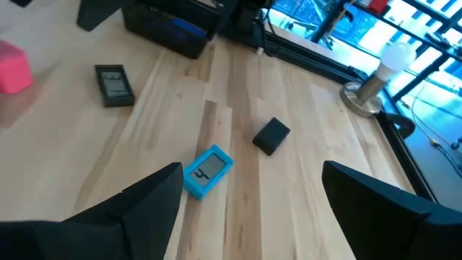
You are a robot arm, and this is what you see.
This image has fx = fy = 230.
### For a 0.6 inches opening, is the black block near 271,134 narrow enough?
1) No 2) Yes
1)

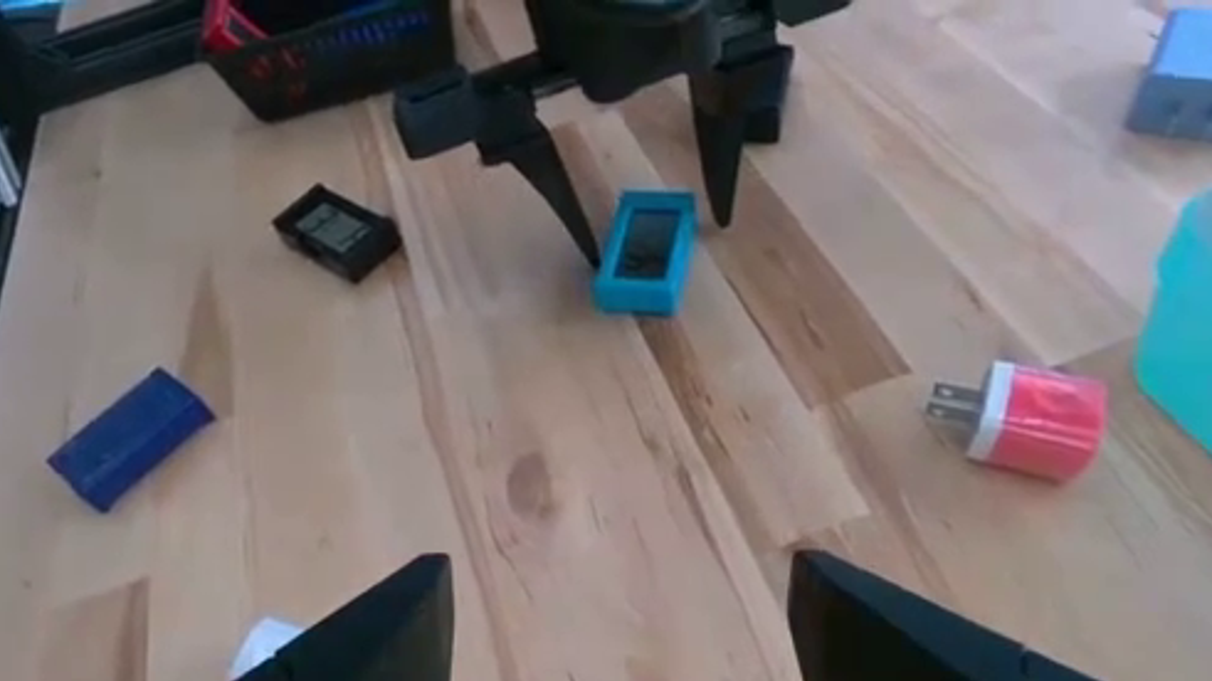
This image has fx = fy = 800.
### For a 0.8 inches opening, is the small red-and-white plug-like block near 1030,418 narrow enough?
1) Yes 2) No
2)

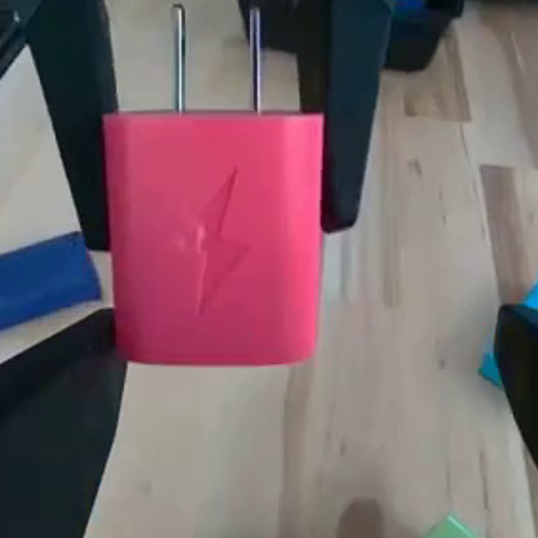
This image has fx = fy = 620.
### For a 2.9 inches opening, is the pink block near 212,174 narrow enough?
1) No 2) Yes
2)

